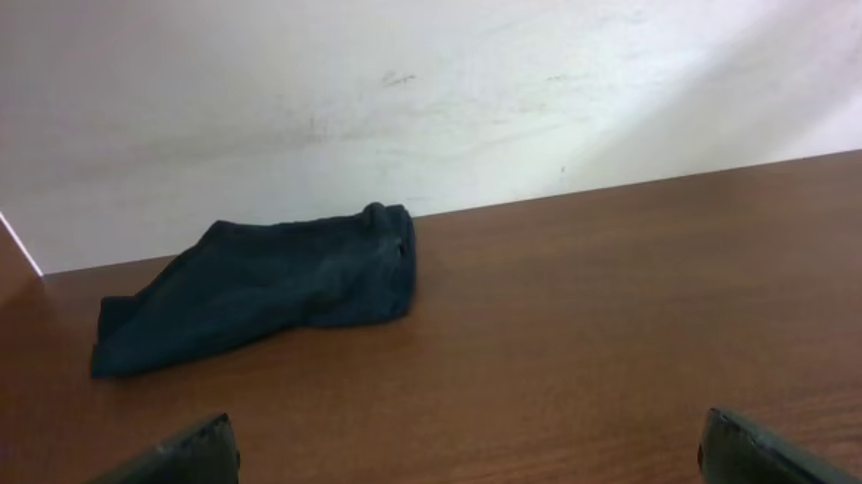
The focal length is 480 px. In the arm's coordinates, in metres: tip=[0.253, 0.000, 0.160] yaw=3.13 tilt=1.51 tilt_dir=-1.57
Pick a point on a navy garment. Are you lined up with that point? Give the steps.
Navy garment: at (265, 280)
Spot straight below the gripper: below the picture
Gap right in the picture ~ -0.223 m
Gap up in the picture ~ 0.334 m
Picture right, in the arm's axes = (cos(yaw), sin(yaw)) = (cos(3.13), sin(3.13)) = (-1.000, 0.012)
Picture up, in the arm's axes = (-sin(yaw), cos(yaw)) = (-0.012, -1.000)
Move = gap right * picture right + gap up * picture up = -0.223 * (-1.000, 0.012) + 0.334 * (-0.012, -1.000) = (0.219, -0.337) m
New position = tip + move = (0.253, 0.000) + (0.219, -0.337) = (0.472, -0.337) m
Distance to move = sqrt(0.219**2 + (-0.337)**2) = 0.402 m
Lined up (within 0.02 m)? 0.402 >= 0.02, so no
